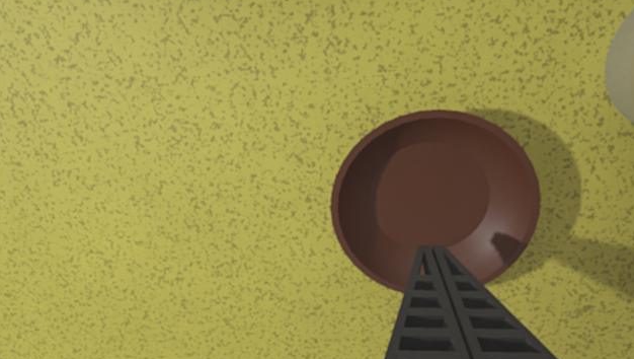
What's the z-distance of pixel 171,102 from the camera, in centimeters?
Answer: 16.4 centimeters
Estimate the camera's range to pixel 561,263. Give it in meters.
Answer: 0.160 meters
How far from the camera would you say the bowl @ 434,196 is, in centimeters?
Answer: 15.4 centimeters
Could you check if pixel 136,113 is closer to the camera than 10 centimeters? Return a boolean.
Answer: false
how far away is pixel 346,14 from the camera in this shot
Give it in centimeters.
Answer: 13.9 centimeters
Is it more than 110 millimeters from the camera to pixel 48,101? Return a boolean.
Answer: true
